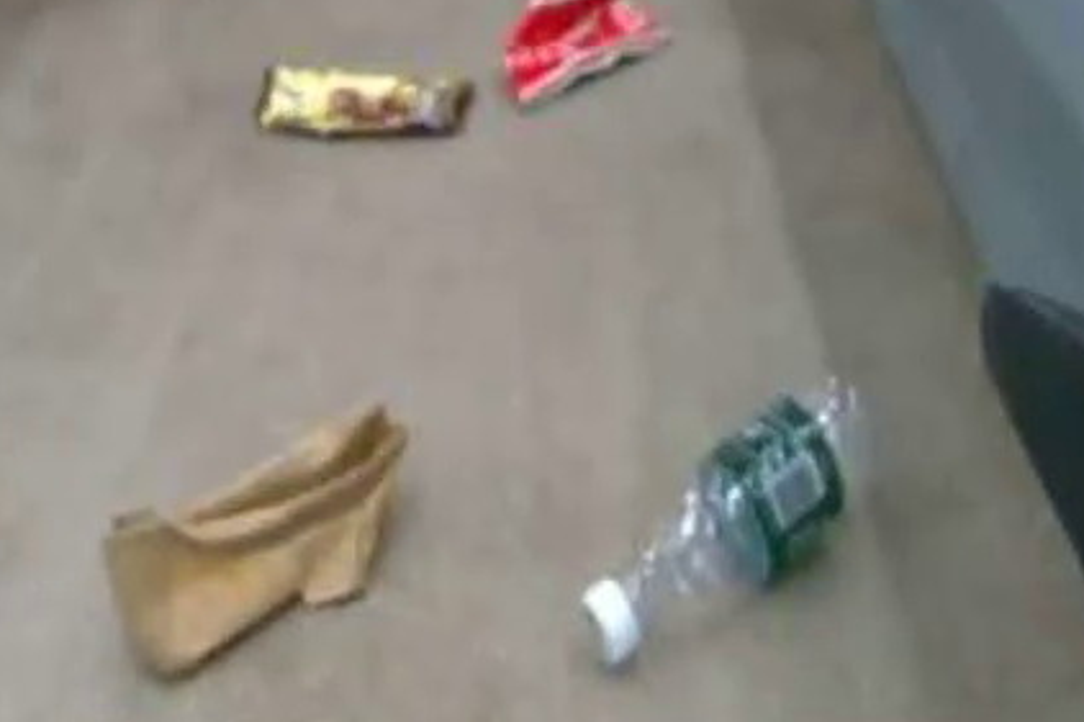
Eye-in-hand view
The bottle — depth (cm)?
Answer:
Approximately 66.9 centimeters.
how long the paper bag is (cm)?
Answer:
Looks like 17.2 centimeters.
